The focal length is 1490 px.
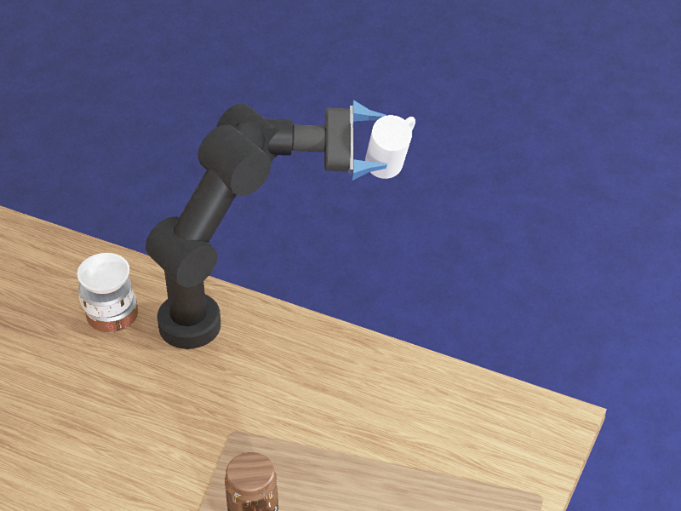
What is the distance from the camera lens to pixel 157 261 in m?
2.300

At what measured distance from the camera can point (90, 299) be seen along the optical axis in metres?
2.381

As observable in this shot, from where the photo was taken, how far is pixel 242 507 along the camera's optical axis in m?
2.040

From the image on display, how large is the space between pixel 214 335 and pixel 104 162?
166.5 centimetres

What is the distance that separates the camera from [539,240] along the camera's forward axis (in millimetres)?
3750

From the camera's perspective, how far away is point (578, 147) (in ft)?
13.118

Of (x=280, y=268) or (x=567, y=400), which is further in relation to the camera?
(x=280, y=268)

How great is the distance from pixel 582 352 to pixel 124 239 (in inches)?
46.23

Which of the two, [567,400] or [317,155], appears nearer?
[567,400]

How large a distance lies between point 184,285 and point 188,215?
0.109m

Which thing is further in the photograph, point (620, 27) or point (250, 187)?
point (620, 27)

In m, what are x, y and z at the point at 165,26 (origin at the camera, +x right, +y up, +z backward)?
(-0.515, 0.673, -4.392)

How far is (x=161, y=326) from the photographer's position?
2.390 m

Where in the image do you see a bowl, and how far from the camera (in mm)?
(103, 272), 2416 mm

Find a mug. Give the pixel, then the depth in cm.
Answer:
(390, 144), 244.1 cm

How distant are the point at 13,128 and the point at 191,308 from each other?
6.182 feet

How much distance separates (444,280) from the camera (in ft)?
11.988

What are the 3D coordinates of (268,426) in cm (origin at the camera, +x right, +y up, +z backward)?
(-11.0, -26.2, -228.6)

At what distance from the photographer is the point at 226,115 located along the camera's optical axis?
2.469 meters
